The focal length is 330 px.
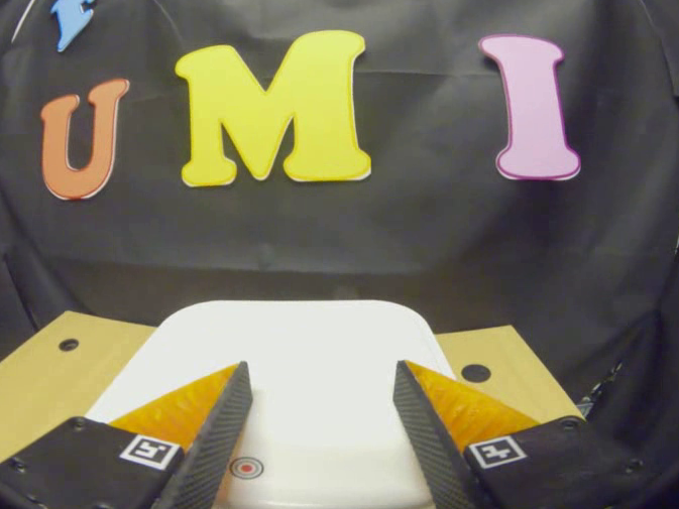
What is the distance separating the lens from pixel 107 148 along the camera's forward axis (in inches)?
20.30

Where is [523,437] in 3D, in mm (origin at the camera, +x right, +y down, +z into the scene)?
(54, 62, 67)

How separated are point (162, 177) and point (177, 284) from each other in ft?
0.847

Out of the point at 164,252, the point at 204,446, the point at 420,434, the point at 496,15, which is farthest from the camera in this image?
the point at 164,252

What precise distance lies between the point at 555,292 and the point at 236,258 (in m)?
0.677

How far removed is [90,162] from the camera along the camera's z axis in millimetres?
524

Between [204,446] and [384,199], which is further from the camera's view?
[384,199]

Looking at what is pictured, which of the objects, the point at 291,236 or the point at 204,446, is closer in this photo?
the point at 204,446

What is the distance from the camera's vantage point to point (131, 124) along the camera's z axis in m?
0.500

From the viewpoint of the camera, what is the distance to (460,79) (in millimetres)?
448

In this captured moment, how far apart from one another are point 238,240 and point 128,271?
292 millimetres

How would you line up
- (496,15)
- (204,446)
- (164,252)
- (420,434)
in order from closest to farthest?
(204,446)
(420,434)
(496,15)
(164,252)

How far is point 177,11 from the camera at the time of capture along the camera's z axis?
0.403 m

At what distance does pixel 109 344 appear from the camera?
1.803 ft

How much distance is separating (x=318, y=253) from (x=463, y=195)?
0.290m

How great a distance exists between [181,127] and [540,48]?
70.5 centimetres

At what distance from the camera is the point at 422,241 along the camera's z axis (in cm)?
56.9

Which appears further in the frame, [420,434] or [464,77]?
[464,77]

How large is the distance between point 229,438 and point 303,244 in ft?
1.659

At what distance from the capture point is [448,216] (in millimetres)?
544

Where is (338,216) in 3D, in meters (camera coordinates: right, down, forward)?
(-0.002, -0.077, 0.572)

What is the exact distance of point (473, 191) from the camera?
0.519 meters

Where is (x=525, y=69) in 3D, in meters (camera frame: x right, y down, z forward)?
(0.338, -0.364, 0.409)
